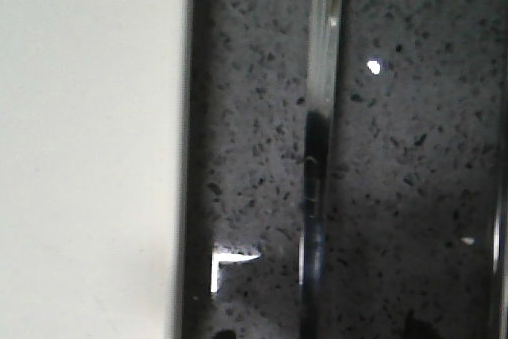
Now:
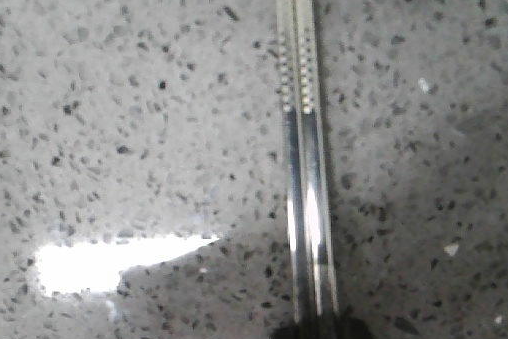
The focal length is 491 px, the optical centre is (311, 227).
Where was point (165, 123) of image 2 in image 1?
[395, 77]
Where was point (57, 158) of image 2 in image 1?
[303, 98]
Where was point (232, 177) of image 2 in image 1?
[442, 128]
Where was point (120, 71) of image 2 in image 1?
[368, 32]
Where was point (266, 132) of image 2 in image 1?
[478, 93]
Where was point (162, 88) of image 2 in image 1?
[399, 49]
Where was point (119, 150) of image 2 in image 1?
[353, 96]
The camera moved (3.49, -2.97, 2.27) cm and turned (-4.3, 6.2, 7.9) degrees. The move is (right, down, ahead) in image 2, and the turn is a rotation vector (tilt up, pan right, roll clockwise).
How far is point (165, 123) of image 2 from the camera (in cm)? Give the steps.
In image 1: (395, 77)
Lens distortion: small
With the camera's turn undone = (395, 77) rotated by (4.3, -6.2, -7.9) degrees = (319, 31)
Parallax in x = 319 − 165 = 154 px
Pixels from centre = 319 − 311 = 8 px
Depth = (focal length × move right − pixels from centre × move ahead) / parallax = (491 × 3.49 − 8 × 2.27) / 154 = (1713.59 − 18.16) / 154 = 1695.43 / 154 = 11.0 cm
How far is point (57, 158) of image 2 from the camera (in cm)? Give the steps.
In image 1: (303, 98)
Lens distortion: small
With the camera's turn undone = (303, 98) rotated by (4.3, -6.2, -7.9) degrees = (228, 62)
Parallax in x = 228 − 57 = 171 px
Pixels from centre = 228 − 311 = -83 px
Depth = (focal length × move right − pixels from centre × move ahead) / parallax = (491 × 3.49 − (-83) × 2.27) / 171 = (1713.59 − (-188.41)) / 171 = 1902 / 171 = 11.1 cm
